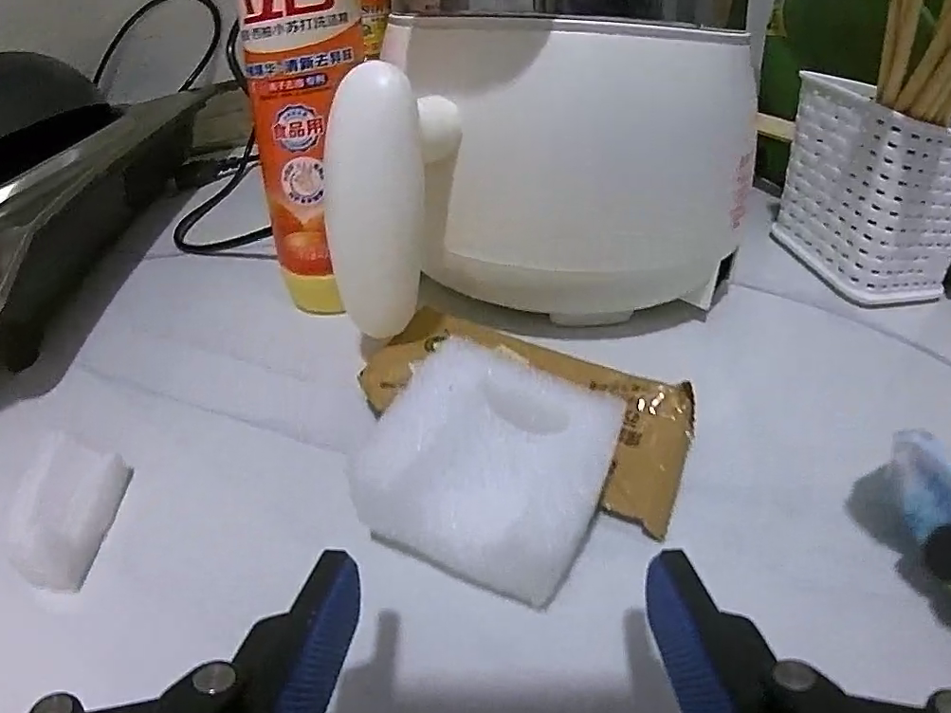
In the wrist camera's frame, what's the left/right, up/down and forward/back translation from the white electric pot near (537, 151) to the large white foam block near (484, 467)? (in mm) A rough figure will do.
17 mm to the left, 107 mm down, 33 mm back.
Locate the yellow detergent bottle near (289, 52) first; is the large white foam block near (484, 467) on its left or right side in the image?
Right.
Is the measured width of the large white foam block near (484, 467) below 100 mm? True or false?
True.
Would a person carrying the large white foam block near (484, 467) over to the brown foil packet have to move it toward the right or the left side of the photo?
Right.
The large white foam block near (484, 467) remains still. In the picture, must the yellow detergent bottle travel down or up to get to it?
Down.
